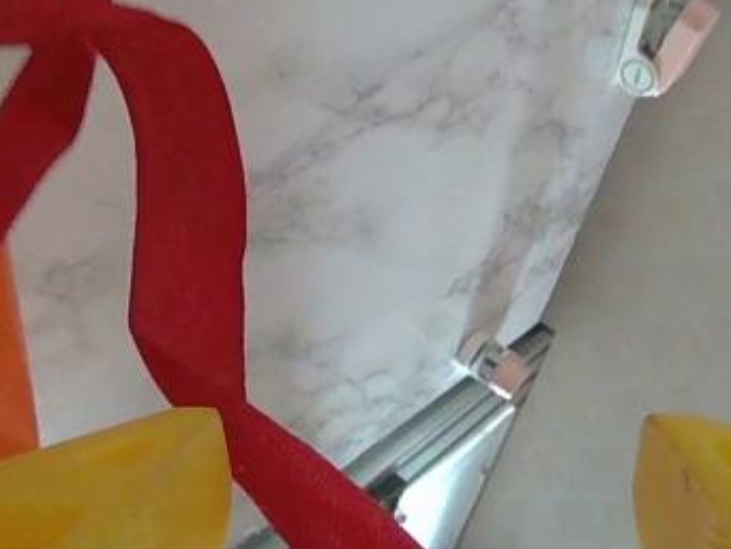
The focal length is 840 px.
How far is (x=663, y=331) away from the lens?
644 mm

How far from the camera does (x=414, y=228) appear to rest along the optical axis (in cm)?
38.0

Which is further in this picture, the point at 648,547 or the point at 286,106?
the point at 286,106

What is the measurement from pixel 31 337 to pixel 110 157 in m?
0.055

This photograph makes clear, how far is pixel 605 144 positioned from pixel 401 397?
0.213m

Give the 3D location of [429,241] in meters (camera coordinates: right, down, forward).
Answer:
(0.031, -0.016, 0.402)

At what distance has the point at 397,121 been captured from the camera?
31.6cm

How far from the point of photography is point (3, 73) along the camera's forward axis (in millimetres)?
179

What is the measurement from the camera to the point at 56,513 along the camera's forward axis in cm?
7.5

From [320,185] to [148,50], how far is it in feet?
0.563

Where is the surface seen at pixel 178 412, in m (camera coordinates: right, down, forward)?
(-0.019, 0.014, 0.091)

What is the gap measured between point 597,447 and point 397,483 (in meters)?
0.255

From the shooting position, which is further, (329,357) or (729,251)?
(729,251)

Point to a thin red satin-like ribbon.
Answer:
(183, 219)

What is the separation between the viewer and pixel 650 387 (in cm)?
66.8

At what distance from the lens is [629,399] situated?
0.685m

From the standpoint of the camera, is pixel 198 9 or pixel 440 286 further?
pixel 440 286

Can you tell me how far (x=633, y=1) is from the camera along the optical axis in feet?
1.446
